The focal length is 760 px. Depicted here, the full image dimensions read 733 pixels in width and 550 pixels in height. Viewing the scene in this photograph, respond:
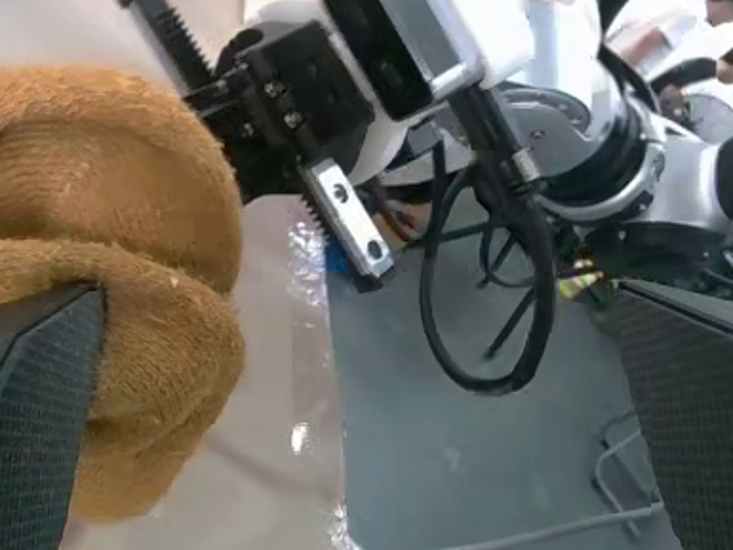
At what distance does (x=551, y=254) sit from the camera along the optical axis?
0.663 feet

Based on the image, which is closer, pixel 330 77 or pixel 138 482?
pixel 138 482

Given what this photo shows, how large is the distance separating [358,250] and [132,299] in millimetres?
112

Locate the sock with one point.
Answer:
(2, 233)

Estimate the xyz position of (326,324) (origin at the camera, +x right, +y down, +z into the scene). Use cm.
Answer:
(-1.6, 1.9, 28.6)

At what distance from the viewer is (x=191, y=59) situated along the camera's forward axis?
0.224 m

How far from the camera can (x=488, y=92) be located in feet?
0.578

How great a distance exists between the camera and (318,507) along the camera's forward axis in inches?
8.47

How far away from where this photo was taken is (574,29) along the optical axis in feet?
0.999

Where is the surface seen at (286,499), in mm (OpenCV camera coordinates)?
(-22, 61, 207)

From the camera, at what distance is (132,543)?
0.520ft

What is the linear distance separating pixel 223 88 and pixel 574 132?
0.506 feet

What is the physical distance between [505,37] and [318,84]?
0.191 ft

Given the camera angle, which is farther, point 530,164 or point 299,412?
point 299,412

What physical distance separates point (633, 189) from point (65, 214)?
0.283 m

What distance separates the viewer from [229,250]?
0.415ft

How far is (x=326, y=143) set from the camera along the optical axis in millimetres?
207

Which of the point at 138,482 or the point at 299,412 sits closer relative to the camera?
the point at 138,482
